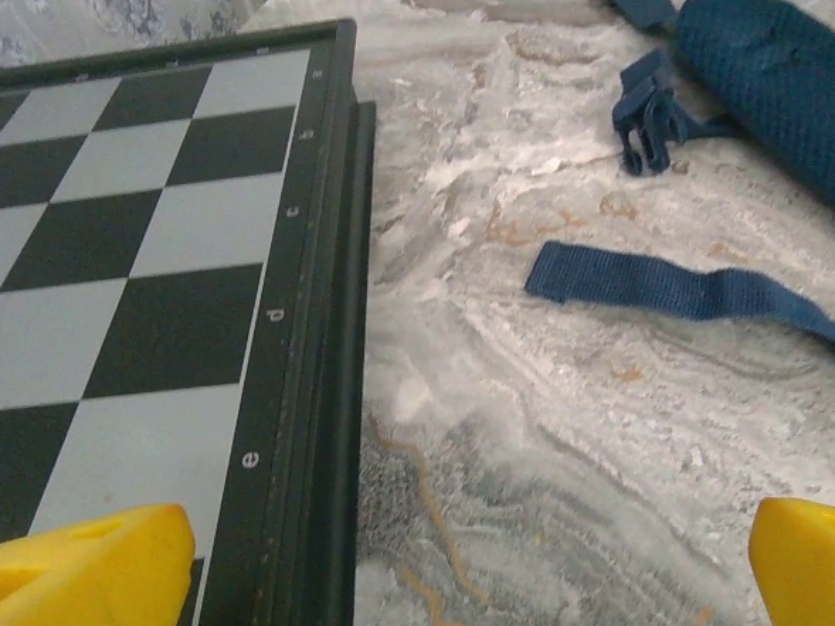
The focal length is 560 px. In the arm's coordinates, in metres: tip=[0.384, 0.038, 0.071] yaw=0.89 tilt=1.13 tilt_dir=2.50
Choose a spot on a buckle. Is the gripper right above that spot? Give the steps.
Buckle: at (647, 115)
Where the gripper would land: (485, 607)
Gap right in the picture ~ 0.068 m
Gap up in the picture ~ 0.167 m
Picture right, in the arm's axes = (cos(yaw), sin(yaw)) = (cos(0.89), sin(0.89)) = (0.629, 0.777)
Picture up, in the arm's axes = (-sin(yaw), cos(yaw)) = (-0.777, 0.629)
Move = gap right * picture right + gap up * picture up = 0.068 * (0.629, 0.777) + 0.167 * (-0.777, 0.629) = (-0.087, 0.158) m
New position = tip + move = (0.384, 0.038) + (-0.087, 0.158) = (0.297, 0.196) m
Length of the move = sqrt((-0.087)**2 + 0.158**2) = 0.180 m
Lined up (within 0.02 m)? 0.180 >= 0.02, so no
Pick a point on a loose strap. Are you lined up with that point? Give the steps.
Loose strap: at (708, 295)
Where the gripper would land: (485, 607)
Gap right in the picture ~ 0.073 m
Gap up in the picture ~ 0.086 m
Picture right, in the arm's axes = (cos(yaw), sin(yaw)) = (cos(0.89), sin(0.89)) = (0.629, 0.777)
Picture up, in the arm's axes = (-sin(yaw), cos(yaw)) = (-0.777, 0.629)
Move = gap right * picture right + gap up * picture up = 0.073 * (0.629, 0.777) + 0.086 * (-0.777, 0.629) = (-0.021, 0.111) m
New position = tip + move = (0.384, 0.038) + (-0.021, 0.111) = (0.363, 0.149) m
Length of the move = sqrt((-0.021)**2 + 0.111**2) = 0.113 m
Lined up (within 0.02 m)? 0.113 >= 0.02, so no
